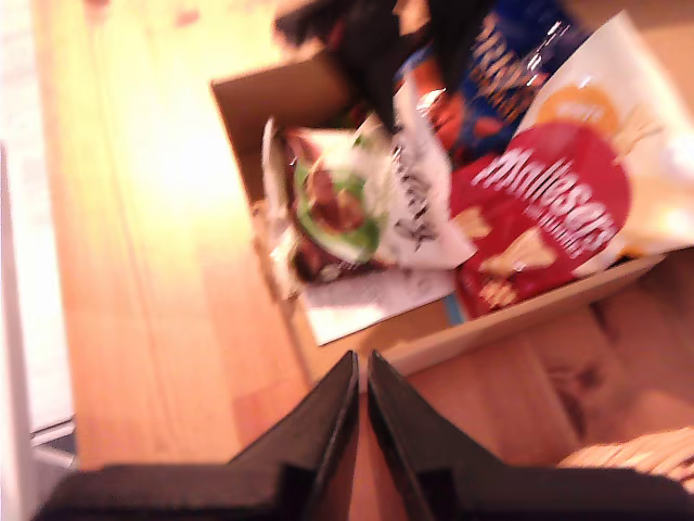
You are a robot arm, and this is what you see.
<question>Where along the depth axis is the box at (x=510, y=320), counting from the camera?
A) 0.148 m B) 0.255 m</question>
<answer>B)</answer>
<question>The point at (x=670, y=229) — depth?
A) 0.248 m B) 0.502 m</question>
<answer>A)</answer>
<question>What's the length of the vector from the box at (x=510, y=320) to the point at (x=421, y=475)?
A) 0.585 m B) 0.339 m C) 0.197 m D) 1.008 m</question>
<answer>C)</answer>
